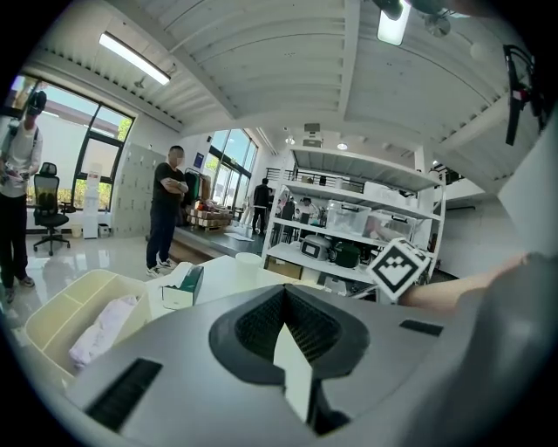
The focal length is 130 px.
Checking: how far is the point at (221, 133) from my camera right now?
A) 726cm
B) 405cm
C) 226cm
B
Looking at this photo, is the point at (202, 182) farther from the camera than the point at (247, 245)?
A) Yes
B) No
A
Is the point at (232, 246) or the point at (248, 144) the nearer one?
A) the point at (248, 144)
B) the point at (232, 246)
B
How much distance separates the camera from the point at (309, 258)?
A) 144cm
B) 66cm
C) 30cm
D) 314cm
A
